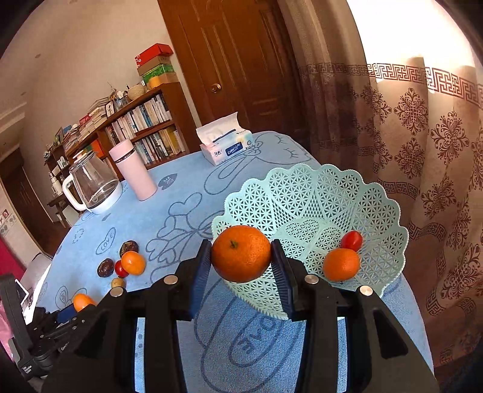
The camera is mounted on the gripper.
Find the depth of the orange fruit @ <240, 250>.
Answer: The orange fruit @ <240, 250> sits about 10.3 cm away.
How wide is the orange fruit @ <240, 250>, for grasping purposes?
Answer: That'd be about 3.6 cm.
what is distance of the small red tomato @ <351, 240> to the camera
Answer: Around 17.2 cm.
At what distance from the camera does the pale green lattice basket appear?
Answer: 25.6 cm or so.
